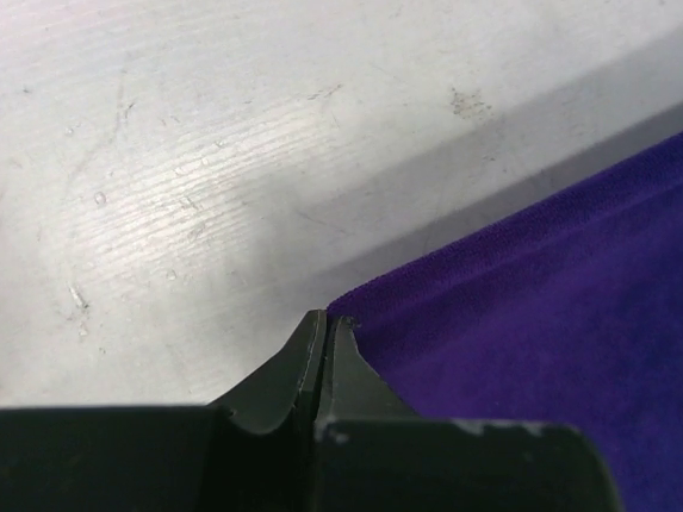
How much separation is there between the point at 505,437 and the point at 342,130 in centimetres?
19.4

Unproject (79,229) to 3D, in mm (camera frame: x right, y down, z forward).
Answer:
(-113, -11, 201)

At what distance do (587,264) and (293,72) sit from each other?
6.47 inches

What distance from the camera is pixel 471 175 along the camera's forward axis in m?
0.22

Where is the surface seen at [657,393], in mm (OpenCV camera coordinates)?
(170, 74, 246)

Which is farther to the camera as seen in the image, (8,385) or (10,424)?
(8,385)

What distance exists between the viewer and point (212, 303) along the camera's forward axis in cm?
21.2

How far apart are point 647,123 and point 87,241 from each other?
0.27 metres

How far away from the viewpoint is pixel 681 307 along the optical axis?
240mm

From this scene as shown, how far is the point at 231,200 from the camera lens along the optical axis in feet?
0.69

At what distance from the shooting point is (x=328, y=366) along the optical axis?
0.10 m

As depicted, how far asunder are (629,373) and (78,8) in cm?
31.0

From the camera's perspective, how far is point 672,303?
239mm

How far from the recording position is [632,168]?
209 mm

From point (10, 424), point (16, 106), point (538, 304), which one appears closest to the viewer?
point (10, 424)

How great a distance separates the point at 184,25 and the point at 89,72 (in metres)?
0.04

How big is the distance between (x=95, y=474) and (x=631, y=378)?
0.28m

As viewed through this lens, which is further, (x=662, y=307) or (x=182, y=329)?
(x=662, y=307)

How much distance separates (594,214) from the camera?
0.685 feet

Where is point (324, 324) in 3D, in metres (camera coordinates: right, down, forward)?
(-0.005, 0.019, 0.132)

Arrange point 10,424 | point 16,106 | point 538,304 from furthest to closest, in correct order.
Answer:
1. point 538,304
2. point 16,106
3. point 10,424

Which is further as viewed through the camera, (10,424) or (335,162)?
(335,162)

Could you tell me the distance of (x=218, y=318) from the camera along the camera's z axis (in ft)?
0.70
